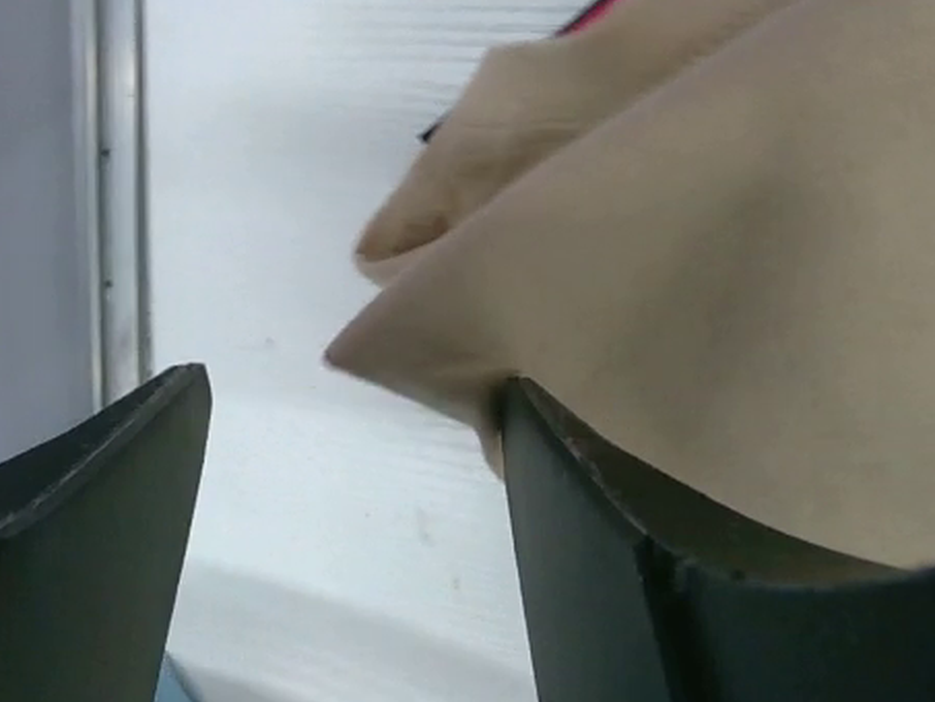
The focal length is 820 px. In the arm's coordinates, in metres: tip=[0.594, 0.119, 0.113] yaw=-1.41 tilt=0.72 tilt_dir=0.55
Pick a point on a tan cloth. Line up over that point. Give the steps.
Tan cloth: at (775, 275)
Where the gripper would land: (360, 380)
Gap right in the picture ≈ 0.072 m
Gap up in the picture ≈ 0.020 m
Picture right, in the arm's axes = (cos(yaw), sin(yaw)) = (cos(-1.41), sin(-1.41)) = (0.160, -0.987)
Picture up, in the arm's axes = (-sin(yaw), cos(yaw)) = (0.987, 0.160)
Move = gap right × picture right + gap up × picture up = 0.072 × (0.160, -0.987) + 0.020 × (0.987, 0.160) = (0.031, -0.068) m
Goal = tip + move = (0.594, 0.119) + (0.031, -0.068) = (0.625, 0.051) m
Length of the move = √(0.031² + (-0.068)²) = 0.075 m
Lined up to begin with (within 0.02 m)? 0.075 ≥ 0.02, so no
